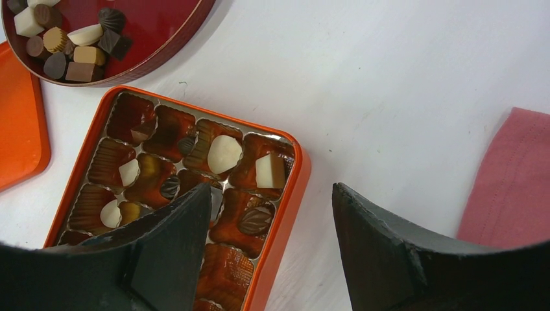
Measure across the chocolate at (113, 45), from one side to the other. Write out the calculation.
Real span ≈ 2.4 cm
Edges: (109, 54), (119, 34)
Span in the image = √((119 - 109)² + (54 - 34)²) = 22 px
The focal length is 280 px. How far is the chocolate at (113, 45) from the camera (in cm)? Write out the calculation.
Depth = focal length × real span / span in the image = 280 × 2.4 / 22 = 30.5 cm
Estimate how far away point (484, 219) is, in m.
0.20
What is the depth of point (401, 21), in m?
0.24
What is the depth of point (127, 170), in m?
0.26
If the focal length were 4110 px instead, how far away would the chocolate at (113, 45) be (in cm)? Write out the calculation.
Depth = focal length × real span / span in the image = 4110 × 2.4 / 22 = 448.4 cm
